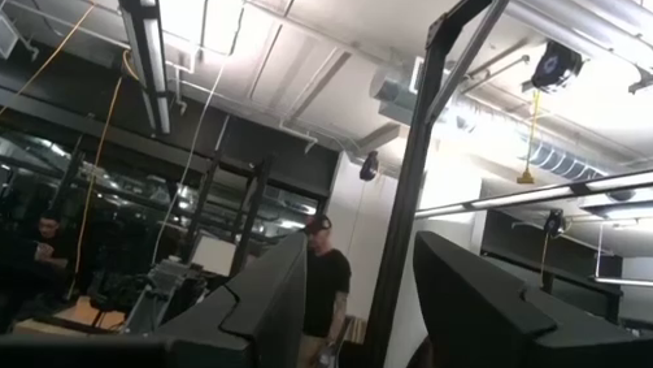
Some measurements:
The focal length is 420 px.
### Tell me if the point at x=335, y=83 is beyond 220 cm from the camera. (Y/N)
Y.

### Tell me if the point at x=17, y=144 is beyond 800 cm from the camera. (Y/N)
N.

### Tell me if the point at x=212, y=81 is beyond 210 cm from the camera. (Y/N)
Y.

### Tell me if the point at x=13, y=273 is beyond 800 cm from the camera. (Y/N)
N.

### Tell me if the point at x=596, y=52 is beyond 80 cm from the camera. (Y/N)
Y.

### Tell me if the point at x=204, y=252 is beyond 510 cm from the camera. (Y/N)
N.

